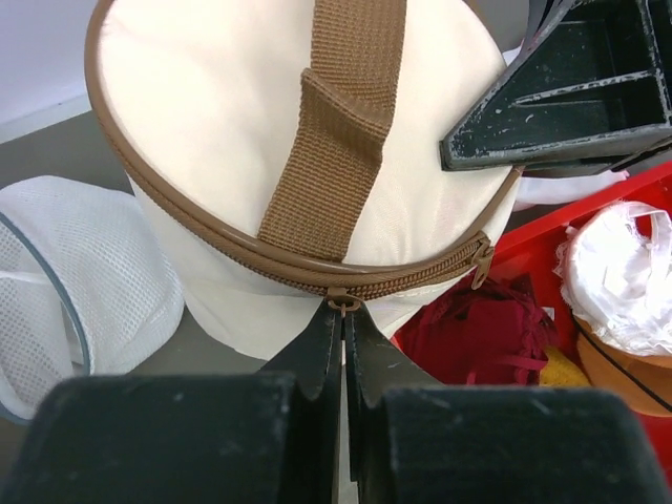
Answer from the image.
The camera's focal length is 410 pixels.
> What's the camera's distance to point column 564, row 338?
The range from the camera to point column 564, row 338 is 41.2 cm.
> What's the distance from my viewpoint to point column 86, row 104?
The range from the camera to point column 86, row 104 is 45.1 cm.
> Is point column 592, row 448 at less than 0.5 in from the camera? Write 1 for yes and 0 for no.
0
